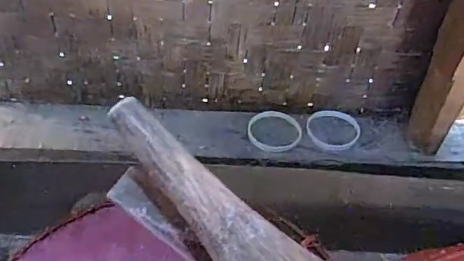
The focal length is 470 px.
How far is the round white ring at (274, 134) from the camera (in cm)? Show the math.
Endpoints: (246, 132), (302, 132)
Real size ≈ 9.3 cm
Size in pixels = 302 − 246 = 56 px
Depth = focal length × real size ÷ size in pixels = 470 × 9.3 ÷ 56 = 78.1 cm
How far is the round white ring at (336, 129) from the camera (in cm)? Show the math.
Endpoints: (306, 131), (361, 131)
Real size ≈ 9.3 cm
Size in pixels = 361 − 306 = 55 px
Depth = focal length × real size ÷ size in pixels = 470 × 9.3 ÷ 55 = 79.5 cm
